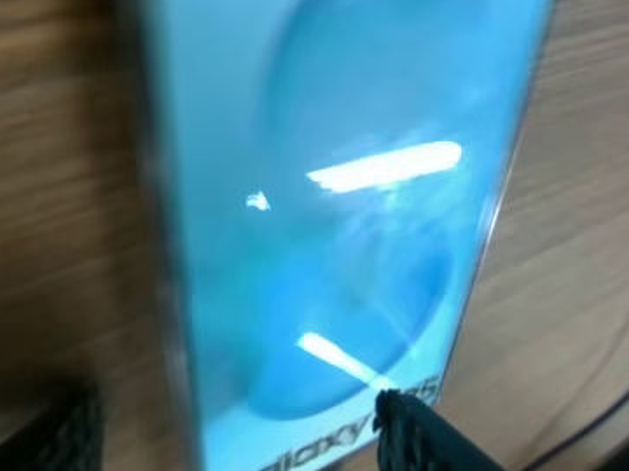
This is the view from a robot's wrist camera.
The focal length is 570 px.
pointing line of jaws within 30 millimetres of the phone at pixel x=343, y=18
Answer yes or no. no
